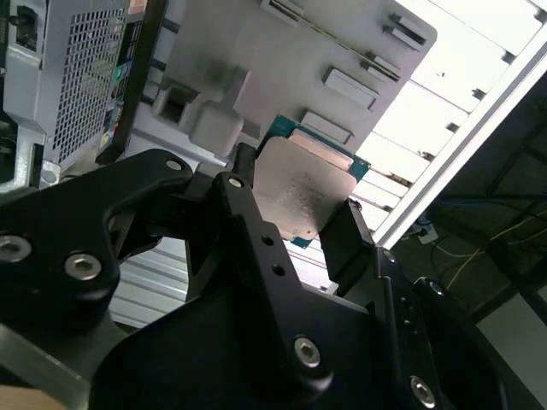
### What distance separates the spot at pixel <303, 327> from the camera?
[A] 26.4 cm
[B] 13.2 cm
[C] 6.6 cm
C

### Camera distance of the spot at pixel <470, 360>?
[A] 17.5 cm
[B] 8.9 cm
[C] 4.5 cm
B

### Estimate how far the spot at pixel <337, 77> lies from the spot at pixel <261, 325> in the physical scene.
[A] 30.5 cm
[B] 109.5 cm
[C] 16.1 cm
[D] 57.8 cm
A

### What depth does the camera see the spot at pixel <500, 196> at?
[A] 130.4 cm
[B] 183.2 cm
A

### Which sits in front relative to the camera, the spot at pixel <138, 186> or the spot at pixel <337, 77>?
[A] the spot at pixel <337, 77>
[B] the spot at pixel <138, 186>
B

### what is distance of the spot at pixel <261, 325> to the camera
[A] 14.2 cm
[B] 6.5 cm
[C] 30.9 cm
B

### Where along the depth axis is the spot at pixel <404, 326>, counting from the camera?
[A] 2.1 cm
[B] 8.2 cm
[C] 4.1 cm
B

